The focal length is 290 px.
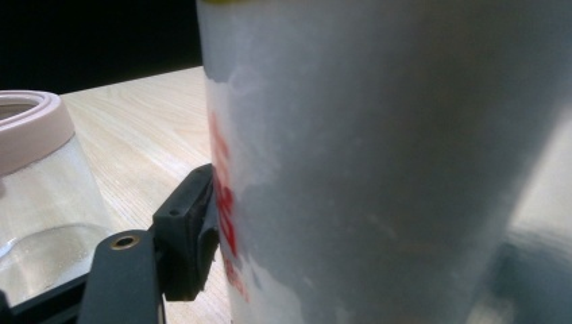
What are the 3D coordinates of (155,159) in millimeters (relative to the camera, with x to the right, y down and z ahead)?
(-124, -2, 280)

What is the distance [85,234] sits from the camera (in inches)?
5.97

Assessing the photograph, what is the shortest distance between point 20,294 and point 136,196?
3.94 inches

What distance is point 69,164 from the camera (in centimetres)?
13.9

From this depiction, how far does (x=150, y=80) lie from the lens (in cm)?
54.0

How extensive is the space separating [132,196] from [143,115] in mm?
191

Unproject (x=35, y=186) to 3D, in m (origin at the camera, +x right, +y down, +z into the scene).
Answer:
(-0.107, 0.011, 0.125)

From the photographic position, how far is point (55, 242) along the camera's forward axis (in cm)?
13.8

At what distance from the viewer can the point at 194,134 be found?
32.8 cm

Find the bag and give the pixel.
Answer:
[391,162]

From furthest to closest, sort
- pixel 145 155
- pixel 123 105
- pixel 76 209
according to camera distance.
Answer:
pixel 123 105, pixel 145 155, pixel 76 209

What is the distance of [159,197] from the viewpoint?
22.8 centimetres

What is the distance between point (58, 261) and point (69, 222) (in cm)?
2.0

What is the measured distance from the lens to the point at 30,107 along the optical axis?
5.90 inches

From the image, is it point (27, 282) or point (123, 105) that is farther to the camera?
point (123, 105)

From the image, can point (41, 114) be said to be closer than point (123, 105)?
Yes

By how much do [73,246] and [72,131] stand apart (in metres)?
0.057

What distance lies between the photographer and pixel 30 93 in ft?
0.499
